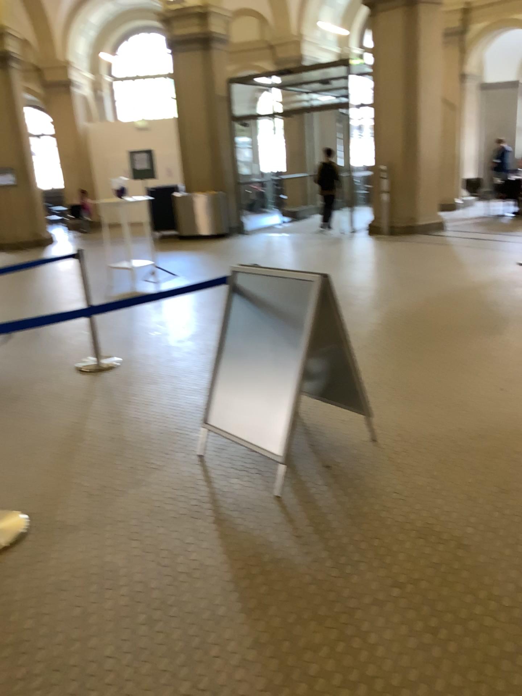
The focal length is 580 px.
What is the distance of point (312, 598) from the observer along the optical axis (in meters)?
2.07

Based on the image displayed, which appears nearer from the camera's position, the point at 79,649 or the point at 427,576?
the point at 79,649

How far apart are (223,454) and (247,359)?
58 cm

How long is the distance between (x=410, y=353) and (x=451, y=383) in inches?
25.1

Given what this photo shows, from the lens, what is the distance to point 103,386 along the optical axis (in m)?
4.28

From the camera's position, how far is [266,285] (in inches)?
113

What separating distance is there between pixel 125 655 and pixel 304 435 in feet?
5.44

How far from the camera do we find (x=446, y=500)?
258cm

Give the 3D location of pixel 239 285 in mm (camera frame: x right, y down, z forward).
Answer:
(-117, -311, 2979)

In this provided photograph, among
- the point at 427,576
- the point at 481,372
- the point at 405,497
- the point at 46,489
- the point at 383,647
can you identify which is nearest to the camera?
the point at 383,647

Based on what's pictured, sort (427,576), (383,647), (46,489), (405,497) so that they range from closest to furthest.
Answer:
(383,647)
(427,576)
(405,497)
(46,489)

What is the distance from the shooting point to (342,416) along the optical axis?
3.47 m

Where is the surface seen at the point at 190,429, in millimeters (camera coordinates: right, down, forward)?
(-431, 502, 3477)

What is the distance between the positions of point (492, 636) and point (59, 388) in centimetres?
336

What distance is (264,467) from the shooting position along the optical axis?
2.97 m

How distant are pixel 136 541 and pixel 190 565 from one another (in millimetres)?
310

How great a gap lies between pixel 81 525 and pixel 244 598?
0.91 meters

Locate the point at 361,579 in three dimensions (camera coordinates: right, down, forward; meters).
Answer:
(0.37, 0.86, 2.14)

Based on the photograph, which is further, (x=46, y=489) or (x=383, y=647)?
(x=46, y=489)

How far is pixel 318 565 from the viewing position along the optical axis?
87.9 inches

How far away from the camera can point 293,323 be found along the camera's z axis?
2.71 meters

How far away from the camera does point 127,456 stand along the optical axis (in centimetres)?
319
